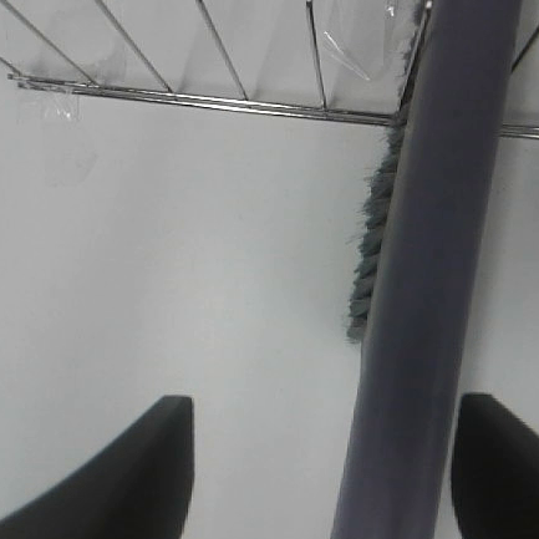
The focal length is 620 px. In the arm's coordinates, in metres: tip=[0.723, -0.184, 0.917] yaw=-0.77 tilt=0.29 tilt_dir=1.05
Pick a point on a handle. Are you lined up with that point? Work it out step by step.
Handle: pixel (436, 313)
Spot straight below the gripper: (342, 311)
Gap right in the image ≈ 0.029 m
Gap up in the image ≈ 0.016 m
Image right, in the arm's axes = (cos(yaw), sin(yaw)) = (cos(-0.77), sin(-0.77)) = (0.718, -0.696)
Image up, in the arm's axes = (-sin(yaw), cos(yaw)) = (0.696, 0.718)
Move = gap right × image right + gap up × image up = 0.029 × (0.718, -0.696) + 0.016 × (0.696, 0.718) = (0.032, -0.009) m
Goal = tip + move = (0.723, -0.184) + (0.032, -0.009) = (0.755, -0.193) m
Distance to move = √(0.032² + (-0.009)²) = 0.033 m
Lined up (within 0.02 m)? 0.033 ≥ 0.02, so no
